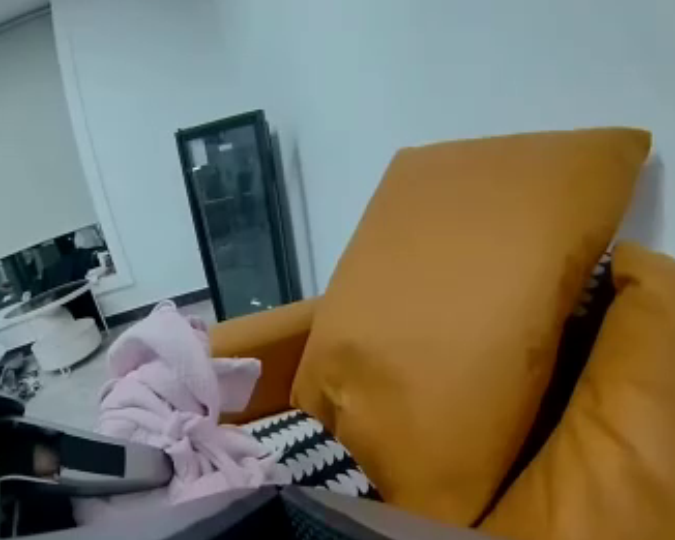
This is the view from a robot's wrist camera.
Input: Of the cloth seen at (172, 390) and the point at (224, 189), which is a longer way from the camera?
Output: The point at (224, 189)
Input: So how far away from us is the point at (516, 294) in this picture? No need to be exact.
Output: Around 276mm
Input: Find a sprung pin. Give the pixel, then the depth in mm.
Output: Can't see any sprung pin
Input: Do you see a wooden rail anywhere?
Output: No
